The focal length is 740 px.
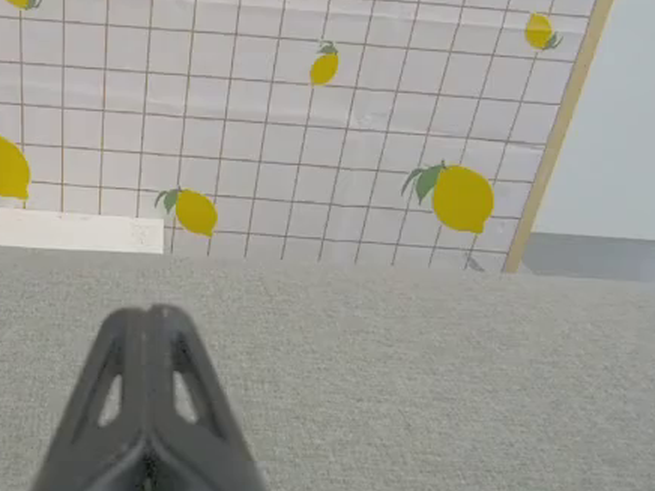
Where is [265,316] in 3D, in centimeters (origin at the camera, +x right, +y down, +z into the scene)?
(-3.2, 3.5, 38.3)

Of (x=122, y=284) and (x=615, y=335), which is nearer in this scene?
(x=122, y=284)

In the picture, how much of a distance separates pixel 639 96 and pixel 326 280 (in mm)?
890

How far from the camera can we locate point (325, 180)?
3.146 ft

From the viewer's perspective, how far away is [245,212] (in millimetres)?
958

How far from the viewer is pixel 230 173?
3.045 feet

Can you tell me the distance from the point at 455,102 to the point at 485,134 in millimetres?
57

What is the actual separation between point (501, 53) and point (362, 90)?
15.5cm

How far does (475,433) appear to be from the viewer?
1.082 ft

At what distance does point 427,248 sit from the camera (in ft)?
3.349

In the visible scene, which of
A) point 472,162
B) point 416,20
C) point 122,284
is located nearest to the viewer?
point 122,284

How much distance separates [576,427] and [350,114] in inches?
24.73

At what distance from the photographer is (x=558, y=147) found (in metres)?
0.997

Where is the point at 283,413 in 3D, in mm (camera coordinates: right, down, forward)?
(-19, 70, 313)

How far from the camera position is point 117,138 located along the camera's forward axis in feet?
2.876

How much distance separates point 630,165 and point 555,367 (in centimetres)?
92.7

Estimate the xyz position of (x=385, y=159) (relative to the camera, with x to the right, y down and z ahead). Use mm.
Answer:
(63, -105, 960)

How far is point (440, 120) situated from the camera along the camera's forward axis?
3.114 ft

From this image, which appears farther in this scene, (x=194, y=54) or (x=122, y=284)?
(x=194, y=54)

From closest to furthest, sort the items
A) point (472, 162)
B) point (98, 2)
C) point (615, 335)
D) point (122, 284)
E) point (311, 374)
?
point (311, 374) < point (122, 284) < point (615, 335) < point (98, 2) < point (472, 162)

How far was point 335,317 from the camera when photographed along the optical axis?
0.397 meters

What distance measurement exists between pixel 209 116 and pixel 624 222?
0.714 meters

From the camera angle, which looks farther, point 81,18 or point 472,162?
point 472,162
